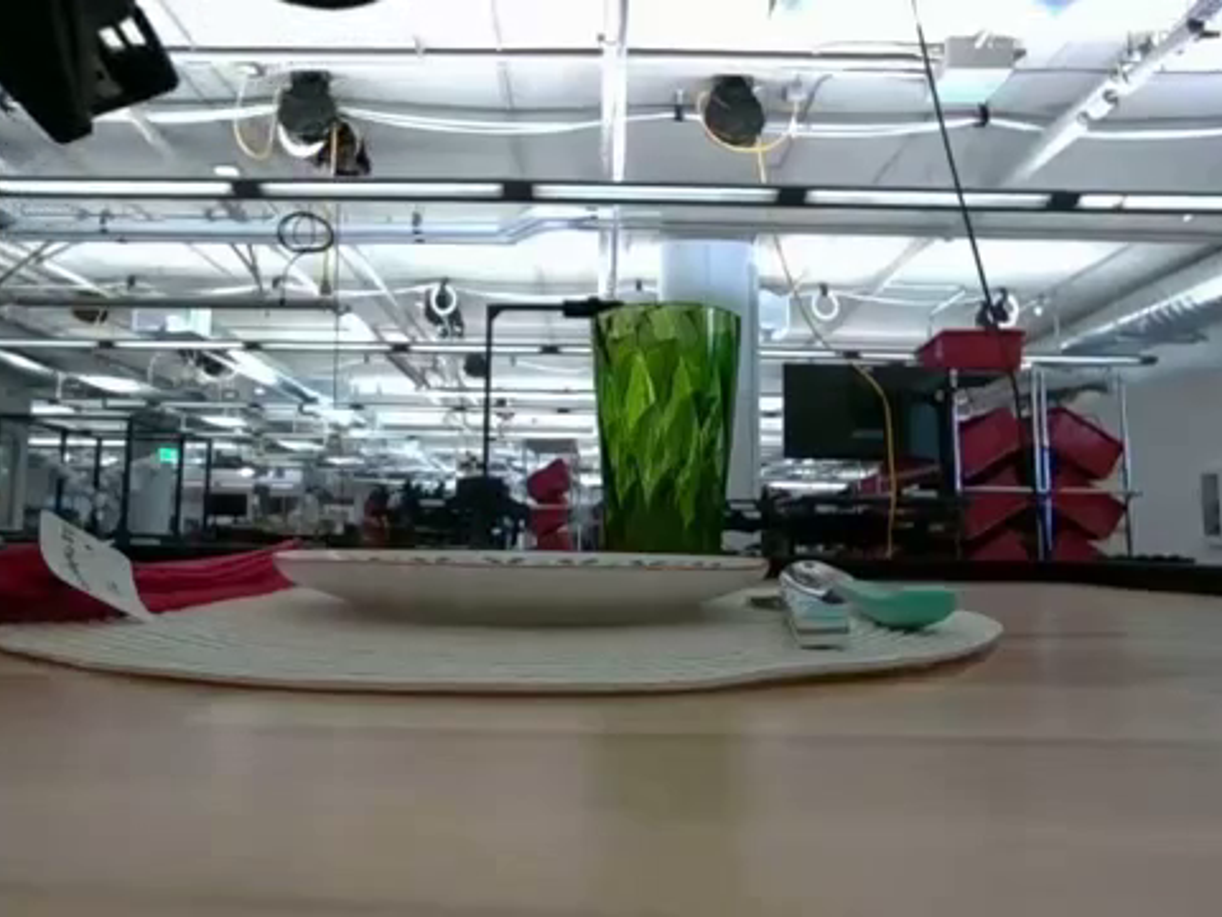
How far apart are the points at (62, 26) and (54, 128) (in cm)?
3.4
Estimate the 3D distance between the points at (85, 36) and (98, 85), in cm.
7.9
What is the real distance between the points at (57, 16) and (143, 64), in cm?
10.8
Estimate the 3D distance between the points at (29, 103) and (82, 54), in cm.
3.2
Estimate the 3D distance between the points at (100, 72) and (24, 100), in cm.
10.8
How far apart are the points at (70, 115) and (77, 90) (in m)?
0.010
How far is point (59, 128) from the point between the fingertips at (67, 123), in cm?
0.3
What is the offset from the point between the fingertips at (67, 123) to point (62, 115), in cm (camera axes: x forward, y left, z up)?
-0.4, -0.1, 0.1
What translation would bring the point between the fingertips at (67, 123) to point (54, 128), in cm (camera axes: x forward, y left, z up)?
-0.3, 0.2, -0.3
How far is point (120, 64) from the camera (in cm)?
35.3
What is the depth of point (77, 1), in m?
0.276
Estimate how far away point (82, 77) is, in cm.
26.3
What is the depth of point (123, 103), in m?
0.352
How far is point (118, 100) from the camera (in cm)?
35.0
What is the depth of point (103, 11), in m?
0.298
